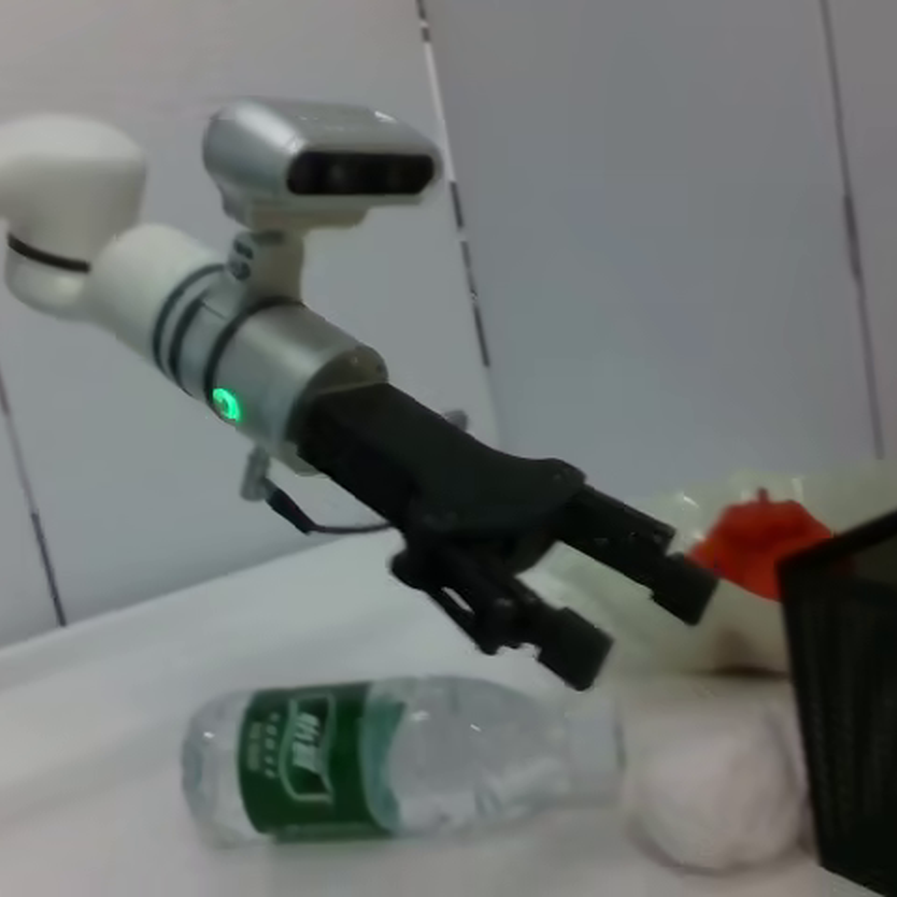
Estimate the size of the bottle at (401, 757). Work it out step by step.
True size: about 17.5 cm
Edges: (181, 772), (617, 743)
Apparent size = sqrt((617 - 181)^2 + (772 - 743)^2) = 437 px
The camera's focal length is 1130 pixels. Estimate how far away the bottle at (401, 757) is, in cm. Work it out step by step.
Depth = focal length * true size / apparent size = 1130 * 17.5 / 437 = 45.3 cm
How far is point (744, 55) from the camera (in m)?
0.67
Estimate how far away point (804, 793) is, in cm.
38.5
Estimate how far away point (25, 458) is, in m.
0.88
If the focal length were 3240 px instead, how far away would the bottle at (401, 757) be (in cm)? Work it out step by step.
Depth = focal length * true size / apparent size = 3240 * 17.5 / 437 = 129.7 cm
